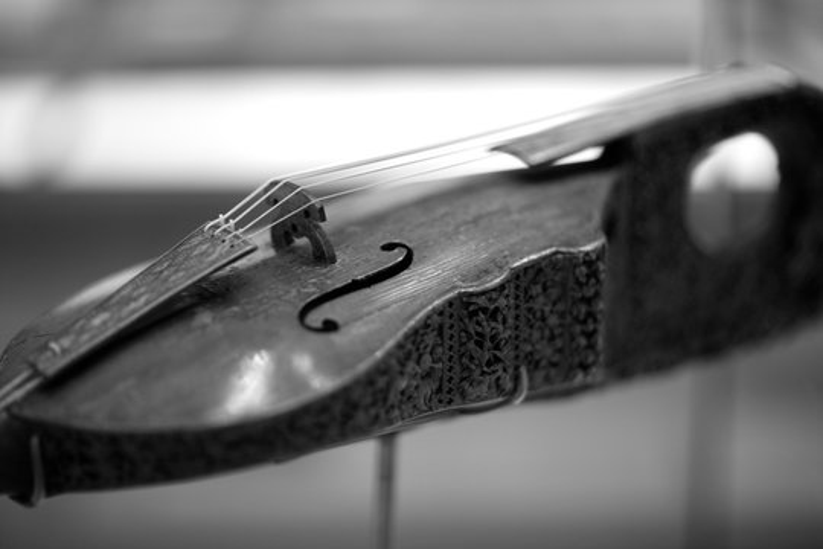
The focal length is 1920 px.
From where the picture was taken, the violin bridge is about 0.739m away.
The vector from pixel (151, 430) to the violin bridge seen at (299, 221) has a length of 0.119m.
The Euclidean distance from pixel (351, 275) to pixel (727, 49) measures 0.424m.
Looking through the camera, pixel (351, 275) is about 0.728m away.
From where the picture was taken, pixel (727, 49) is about 1.080m away.
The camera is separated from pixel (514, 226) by 0.774m.
